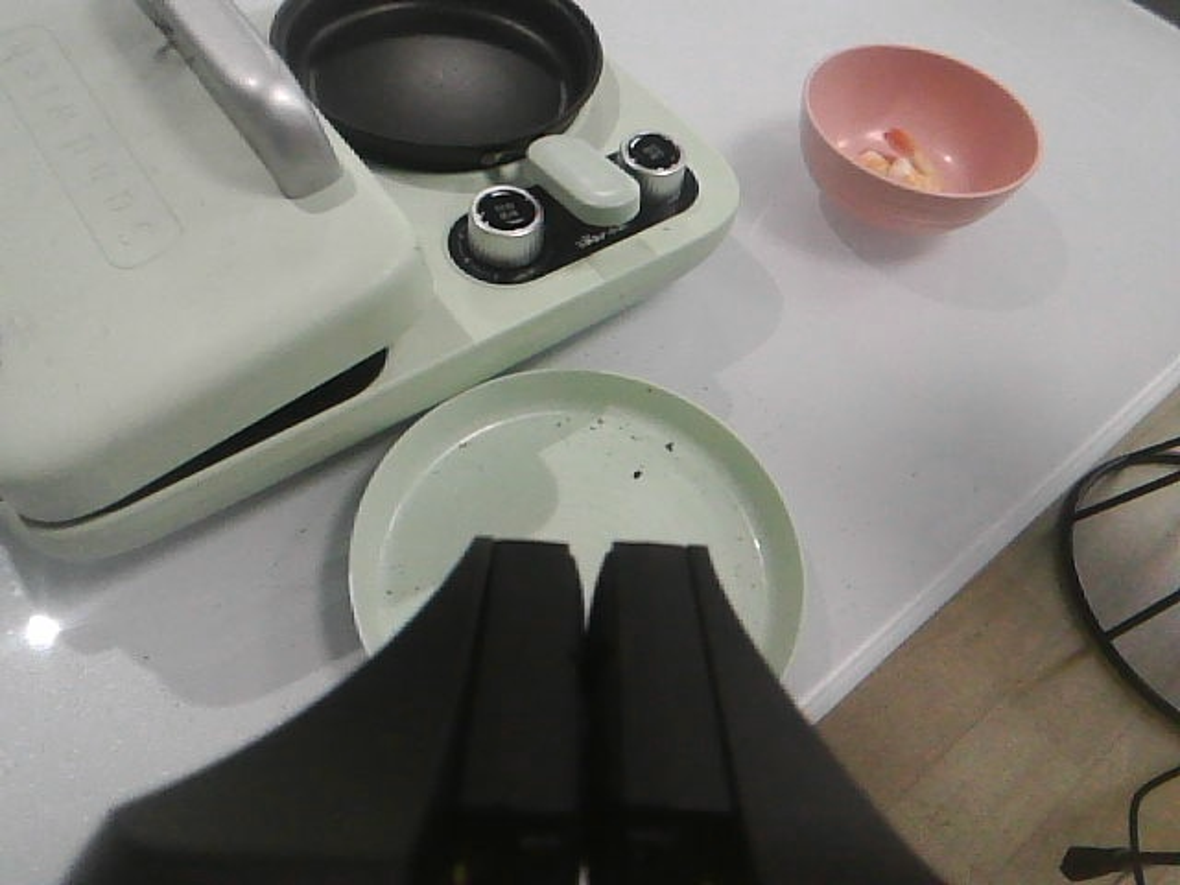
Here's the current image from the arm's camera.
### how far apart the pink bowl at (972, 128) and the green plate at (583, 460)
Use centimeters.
32.7 cm.

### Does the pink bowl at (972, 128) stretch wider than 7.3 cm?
Yes.

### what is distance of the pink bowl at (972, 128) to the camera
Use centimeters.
54.6 cm.

